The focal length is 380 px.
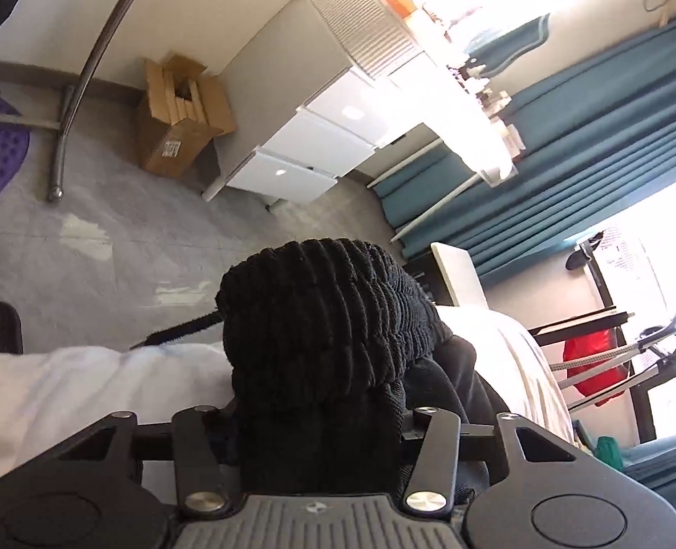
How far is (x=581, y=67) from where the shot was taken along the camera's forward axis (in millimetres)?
1455

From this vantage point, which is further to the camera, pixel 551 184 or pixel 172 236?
pixel 551 184

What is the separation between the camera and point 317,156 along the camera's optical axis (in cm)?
109.6

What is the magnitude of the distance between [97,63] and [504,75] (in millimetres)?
1669

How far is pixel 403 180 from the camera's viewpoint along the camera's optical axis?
2.076m

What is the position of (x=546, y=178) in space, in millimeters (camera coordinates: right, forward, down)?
(1030, 1624, -489)

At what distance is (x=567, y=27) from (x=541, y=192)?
33.78 inches

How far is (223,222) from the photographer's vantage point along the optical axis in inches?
46.77

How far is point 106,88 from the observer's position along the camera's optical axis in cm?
96.4

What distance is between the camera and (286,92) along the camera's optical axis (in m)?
0.928

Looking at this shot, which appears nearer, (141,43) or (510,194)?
(141,43)

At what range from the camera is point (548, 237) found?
63.47 inches

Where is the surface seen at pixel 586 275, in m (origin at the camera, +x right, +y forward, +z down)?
(1.233, 1.583, -0.017)

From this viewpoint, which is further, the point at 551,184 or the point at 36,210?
the point at 551,184

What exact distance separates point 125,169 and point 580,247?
6.352 ft

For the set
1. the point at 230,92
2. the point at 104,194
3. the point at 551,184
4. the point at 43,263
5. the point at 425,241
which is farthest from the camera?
the point at 425,241

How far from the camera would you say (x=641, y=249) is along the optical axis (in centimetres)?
154.8

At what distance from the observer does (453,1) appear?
2.958ft

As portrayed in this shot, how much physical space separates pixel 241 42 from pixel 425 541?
131.7 cm

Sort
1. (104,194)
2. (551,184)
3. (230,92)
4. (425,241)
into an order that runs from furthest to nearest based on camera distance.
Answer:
(425,241) > (551,184) > (230,92) > (104,194)

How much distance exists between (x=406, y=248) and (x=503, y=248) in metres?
0.541

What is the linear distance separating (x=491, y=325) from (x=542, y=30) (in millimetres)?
1402

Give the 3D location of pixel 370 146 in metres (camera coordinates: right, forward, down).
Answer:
(0.102, 1.129, -0.397)
